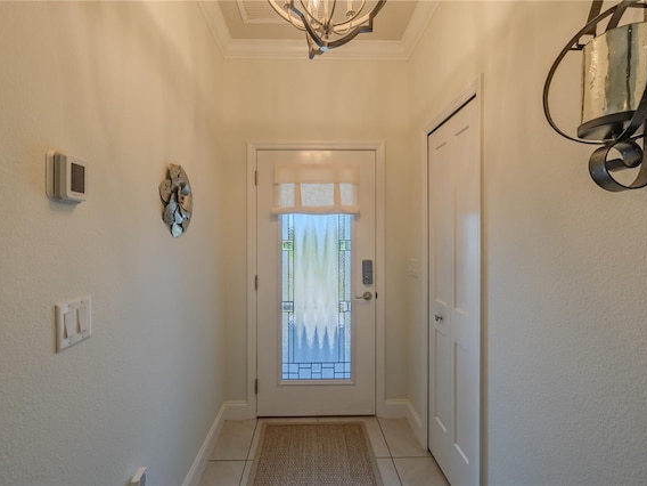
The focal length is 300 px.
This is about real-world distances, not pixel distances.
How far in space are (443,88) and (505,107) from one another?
65 cm

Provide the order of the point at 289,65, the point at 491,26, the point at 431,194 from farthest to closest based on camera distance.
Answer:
1. the point at 289,65
2. the point at 431,194
3. the point at 491,26

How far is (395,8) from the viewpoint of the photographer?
1.92 metres

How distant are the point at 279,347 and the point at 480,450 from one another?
144cm

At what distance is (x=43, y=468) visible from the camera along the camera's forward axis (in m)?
0.72

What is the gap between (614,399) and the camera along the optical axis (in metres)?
0.74

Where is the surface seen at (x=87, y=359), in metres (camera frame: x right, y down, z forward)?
(-0.69, 0.34, 0.87)

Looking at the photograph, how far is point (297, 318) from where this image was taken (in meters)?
2.32

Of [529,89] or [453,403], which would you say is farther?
[453,403]

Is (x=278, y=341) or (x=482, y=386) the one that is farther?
(x=278, y=341)

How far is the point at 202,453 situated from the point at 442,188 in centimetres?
212

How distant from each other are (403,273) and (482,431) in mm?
1189

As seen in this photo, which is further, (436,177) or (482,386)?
(436,177)

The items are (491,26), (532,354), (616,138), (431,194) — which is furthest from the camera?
(431,194)

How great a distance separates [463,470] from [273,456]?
1.11m

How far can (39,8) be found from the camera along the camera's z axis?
710 millimetres

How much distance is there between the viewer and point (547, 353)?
3.13ft

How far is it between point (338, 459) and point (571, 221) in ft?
6.04

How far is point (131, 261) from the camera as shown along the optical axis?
1095 mm

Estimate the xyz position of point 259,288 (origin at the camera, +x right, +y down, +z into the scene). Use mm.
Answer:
(-497, 347, 2299)

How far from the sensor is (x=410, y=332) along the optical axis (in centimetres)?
224

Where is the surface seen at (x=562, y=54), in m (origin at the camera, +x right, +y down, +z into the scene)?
(0.60, -0.47, 0.75)

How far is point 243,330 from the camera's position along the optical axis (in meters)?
2.29
